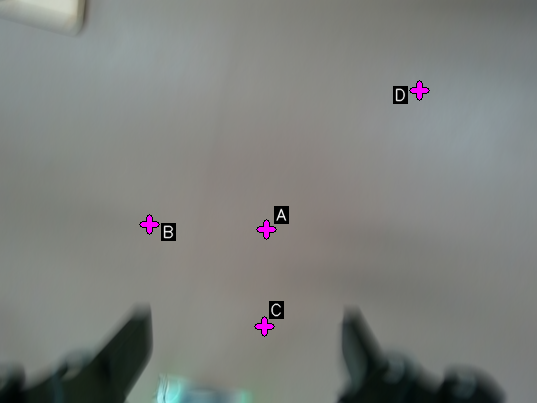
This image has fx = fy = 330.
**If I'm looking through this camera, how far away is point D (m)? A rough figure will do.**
0.53 metres

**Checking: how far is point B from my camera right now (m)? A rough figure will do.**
0.58 metres

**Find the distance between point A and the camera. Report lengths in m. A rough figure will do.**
0.58 metres

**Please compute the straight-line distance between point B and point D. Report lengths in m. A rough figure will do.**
0.51 metres

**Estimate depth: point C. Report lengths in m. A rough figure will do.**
0.62 metres

